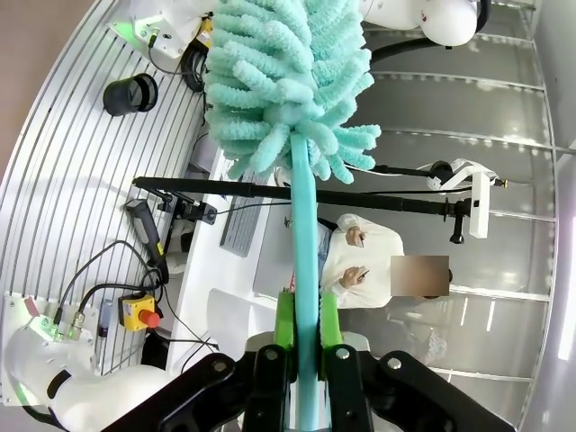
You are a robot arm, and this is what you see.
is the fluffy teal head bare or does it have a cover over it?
bare, no cover
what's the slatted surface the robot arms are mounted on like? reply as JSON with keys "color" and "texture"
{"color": "silver-grey", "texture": "parallel grooves"}
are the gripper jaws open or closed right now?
The gripper is closed around a teal handle.
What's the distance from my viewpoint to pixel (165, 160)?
0.80 metres
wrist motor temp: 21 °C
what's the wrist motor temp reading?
21 °C
